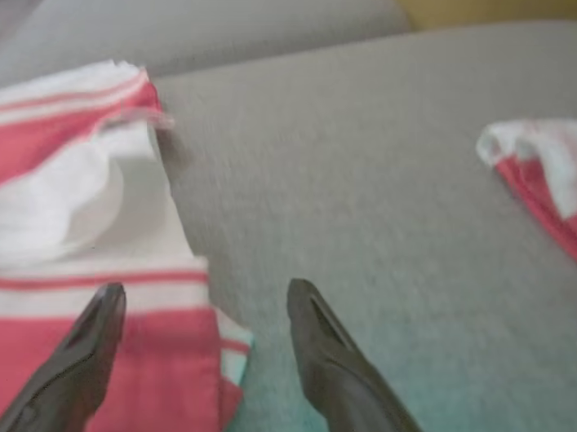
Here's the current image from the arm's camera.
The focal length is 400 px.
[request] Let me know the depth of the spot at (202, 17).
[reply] 0.485 m
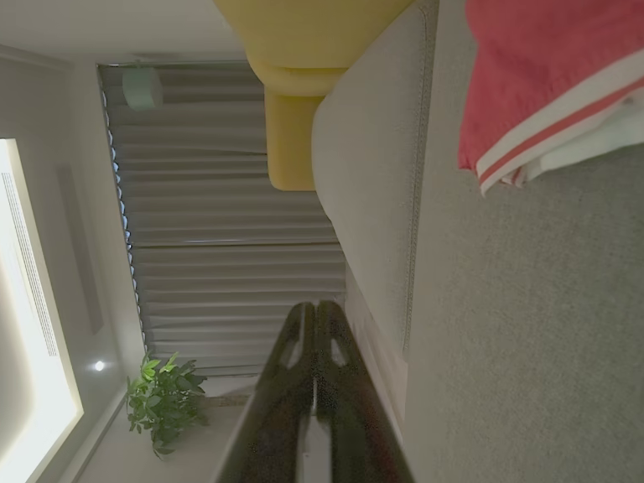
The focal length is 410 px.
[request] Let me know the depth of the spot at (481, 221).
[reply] 0.260 m
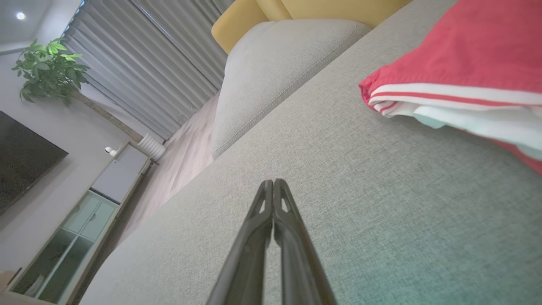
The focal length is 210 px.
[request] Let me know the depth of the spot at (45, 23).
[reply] 2.580 m
